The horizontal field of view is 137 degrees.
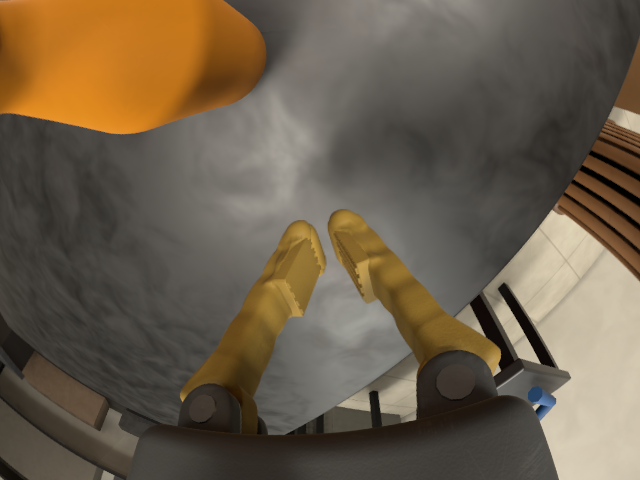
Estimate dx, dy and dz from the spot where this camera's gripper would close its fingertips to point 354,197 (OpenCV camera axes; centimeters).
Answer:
(2.2, -3.1, 6.1)

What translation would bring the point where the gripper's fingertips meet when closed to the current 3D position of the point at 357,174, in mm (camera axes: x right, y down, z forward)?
(23, -46, 51)

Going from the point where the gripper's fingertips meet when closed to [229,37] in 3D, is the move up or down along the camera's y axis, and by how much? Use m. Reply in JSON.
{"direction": "up", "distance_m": 0.076}

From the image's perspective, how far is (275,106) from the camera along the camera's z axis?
161 millimetres

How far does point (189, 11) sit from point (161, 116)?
36mm

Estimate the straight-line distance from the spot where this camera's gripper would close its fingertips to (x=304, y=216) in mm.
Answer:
74

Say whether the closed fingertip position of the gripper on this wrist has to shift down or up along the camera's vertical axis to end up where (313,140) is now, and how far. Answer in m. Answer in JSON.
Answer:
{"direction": "up", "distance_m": 0.067}

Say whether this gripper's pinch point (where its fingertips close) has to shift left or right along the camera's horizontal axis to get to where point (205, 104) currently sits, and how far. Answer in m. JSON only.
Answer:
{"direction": "left", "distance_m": 0.053}

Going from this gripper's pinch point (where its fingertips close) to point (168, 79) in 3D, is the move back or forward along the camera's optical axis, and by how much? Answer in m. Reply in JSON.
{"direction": "back", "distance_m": 0.076}

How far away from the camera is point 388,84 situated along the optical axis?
15.2 centimetres

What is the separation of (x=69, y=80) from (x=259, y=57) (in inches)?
4.54

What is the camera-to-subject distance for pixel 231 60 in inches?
3.44

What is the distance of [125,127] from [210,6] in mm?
49

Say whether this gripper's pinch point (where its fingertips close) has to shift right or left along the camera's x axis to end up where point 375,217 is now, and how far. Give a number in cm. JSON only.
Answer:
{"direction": "right", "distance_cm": 4.0}

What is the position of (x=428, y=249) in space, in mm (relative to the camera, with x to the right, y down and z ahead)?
(95, 8, 221)

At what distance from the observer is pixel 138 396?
0.462 m

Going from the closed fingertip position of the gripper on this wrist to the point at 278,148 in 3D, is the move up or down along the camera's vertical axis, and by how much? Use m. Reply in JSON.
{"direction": "up", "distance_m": 0.063}

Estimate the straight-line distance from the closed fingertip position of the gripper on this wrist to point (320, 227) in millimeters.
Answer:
76

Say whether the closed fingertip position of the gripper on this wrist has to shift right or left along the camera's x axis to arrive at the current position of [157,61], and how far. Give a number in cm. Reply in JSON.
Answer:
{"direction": "left", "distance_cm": 4.7}

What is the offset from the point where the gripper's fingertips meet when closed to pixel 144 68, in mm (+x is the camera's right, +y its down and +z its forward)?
(-49, -44, -86)
